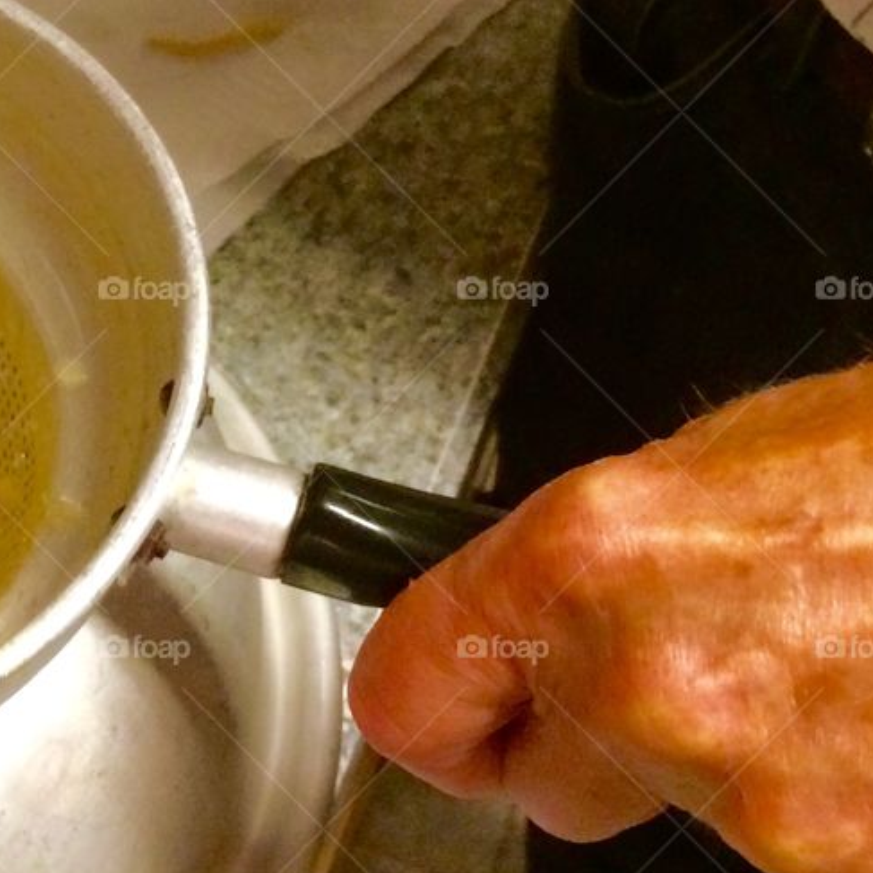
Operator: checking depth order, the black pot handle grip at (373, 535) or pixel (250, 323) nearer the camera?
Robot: The black pot handle grip at (373, 535).
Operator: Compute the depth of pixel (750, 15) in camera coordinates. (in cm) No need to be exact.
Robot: 62 centimeters.
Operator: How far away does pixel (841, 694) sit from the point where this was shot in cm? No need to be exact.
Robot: 50 centimeters.
